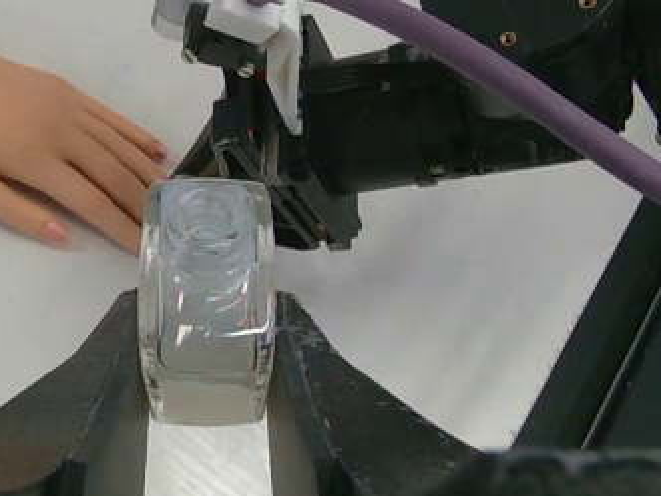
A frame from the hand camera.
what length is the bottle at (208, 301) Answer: 4.3 centimetres
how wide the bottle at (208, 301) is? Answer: 2.1 centimetres
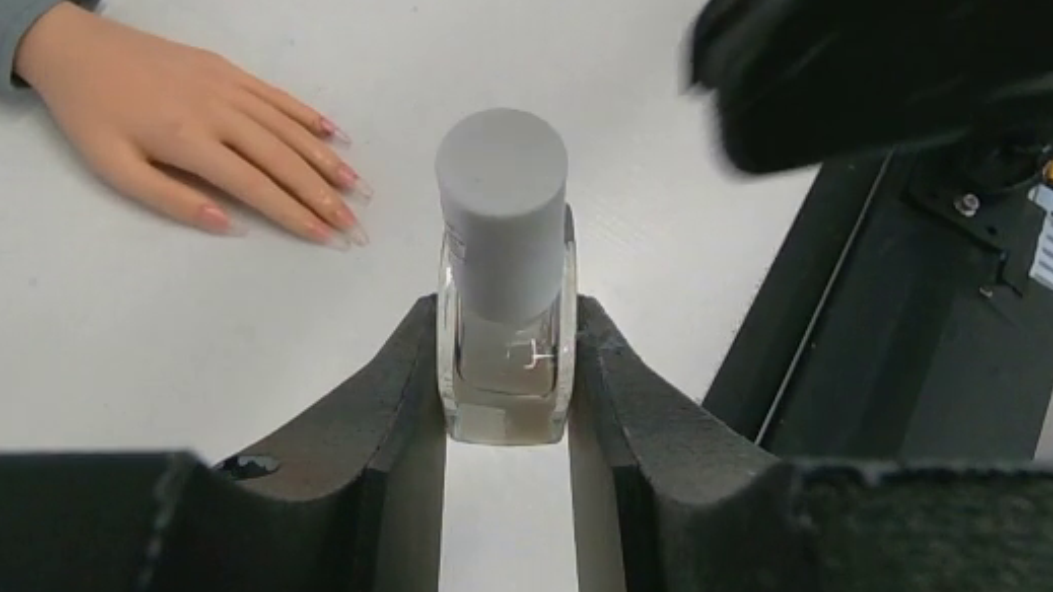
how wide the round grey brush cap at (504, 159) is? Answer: 1.4 centimetres
